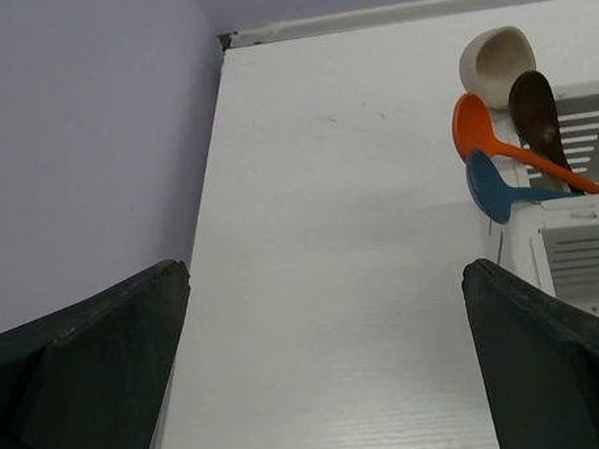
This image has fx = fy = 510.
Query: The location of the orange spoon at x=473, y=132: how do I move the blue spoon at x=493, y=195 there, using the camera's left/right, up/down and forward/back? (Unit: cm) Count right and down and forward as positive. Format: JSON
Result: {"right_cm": -0.6, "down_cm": -3.4, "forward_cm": 1.5}
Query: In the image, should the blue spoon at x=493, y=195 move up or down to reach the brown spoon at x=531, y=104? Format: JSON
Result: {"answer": "up"}
